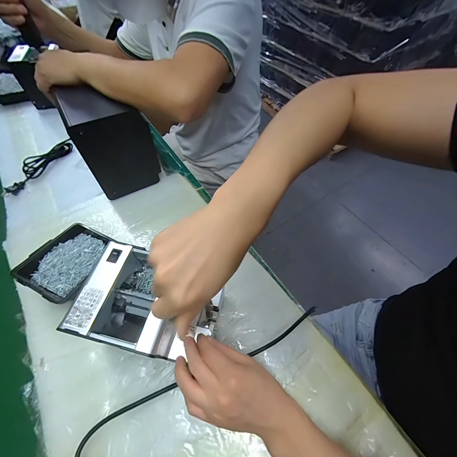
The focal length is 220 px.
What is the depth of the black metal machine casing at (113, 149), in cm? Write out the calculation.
Edge pixels: (83, 84), (128, 194)
True span ≈ 27.5 cm
Span in pixels = sqrt((128 - 83)^2 + (194 - 84)^2) = 119 px
Depth = focal length * true span / span in pixels = 220 * 27.5 / 119 = 50.8 cm
